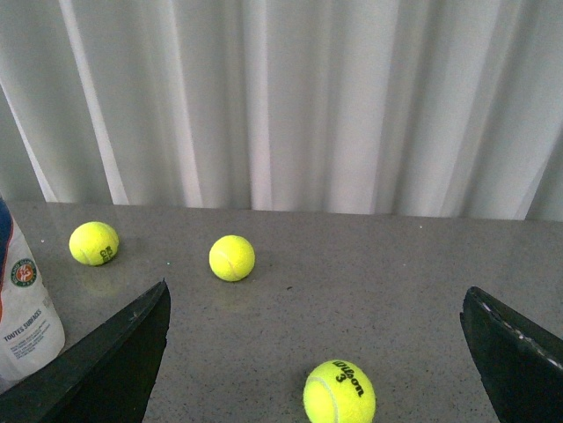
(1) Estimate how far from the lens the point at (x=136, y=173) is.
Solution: 27.0 in.
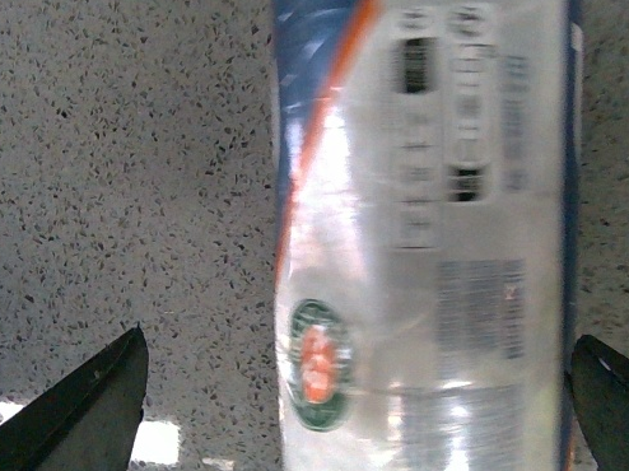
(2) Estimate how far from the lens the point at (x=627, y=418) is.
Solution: 3.3 in.
